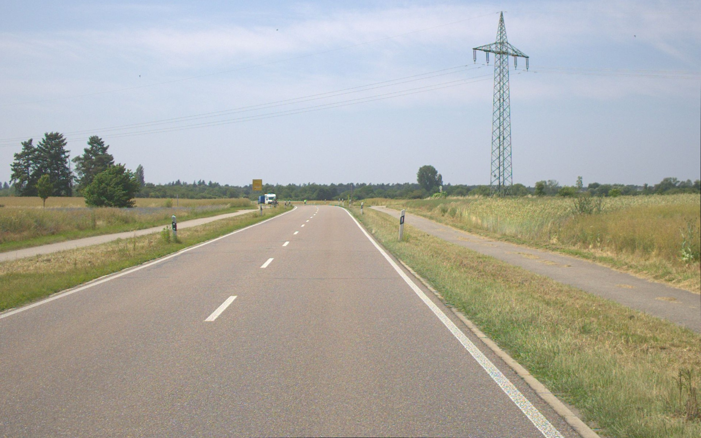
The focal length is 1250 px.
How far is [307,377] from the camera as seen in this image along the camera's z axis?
34.4 feet

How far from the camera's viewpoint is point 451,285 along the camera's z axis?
69.1ft

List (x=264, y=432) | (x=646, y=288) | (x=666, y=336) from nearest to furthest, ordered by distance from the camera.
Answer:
(x=264, y=432), (x=666, y=336), (x=646, y=288)

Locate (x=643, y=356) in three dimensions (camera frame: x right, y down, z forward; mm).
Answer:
(2914, 1387, 12334)

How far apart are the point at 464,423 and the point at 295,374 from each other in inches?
101

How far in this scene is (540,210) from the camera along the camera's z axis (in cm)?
5562

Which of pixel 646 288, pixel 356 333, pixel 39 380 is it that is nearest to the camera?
pixel 39 380

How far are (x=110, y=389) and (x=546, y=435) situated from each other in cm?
363

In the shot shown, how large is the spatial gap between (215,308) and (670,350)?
6140 mm

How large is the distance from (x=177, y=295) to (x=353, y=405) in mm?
10511

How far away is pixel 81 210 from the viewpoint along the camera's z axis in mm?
60204

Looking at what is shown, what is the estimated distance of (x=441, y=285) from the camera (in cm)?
2193

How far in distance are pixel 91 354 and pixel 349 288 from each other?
873cm

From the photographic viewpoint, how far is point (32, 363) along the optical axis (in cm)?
1130

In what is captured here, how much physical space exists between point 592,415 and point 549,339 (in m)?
3.66

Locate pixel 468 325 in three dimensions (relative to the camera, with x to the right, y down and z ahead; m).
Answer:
(1.45, 1.31, 14.98)

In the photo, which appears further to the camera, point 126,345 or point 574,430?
point 126,345

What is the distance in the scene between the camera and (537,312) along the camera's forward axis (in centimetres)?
1563

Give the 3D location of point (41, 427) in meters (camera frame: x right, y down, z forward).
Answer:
(-2.01, 1.39, 8.21)

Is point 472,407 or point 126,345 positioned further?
point 126,345

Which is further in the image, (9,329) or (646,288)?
(646,288)

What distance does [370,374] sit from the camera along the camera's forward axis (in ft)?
35.1

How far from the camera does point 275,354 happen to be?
12.0 metres
